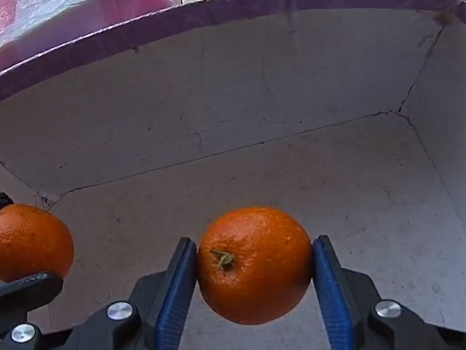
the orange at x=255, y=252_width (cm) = 3.9
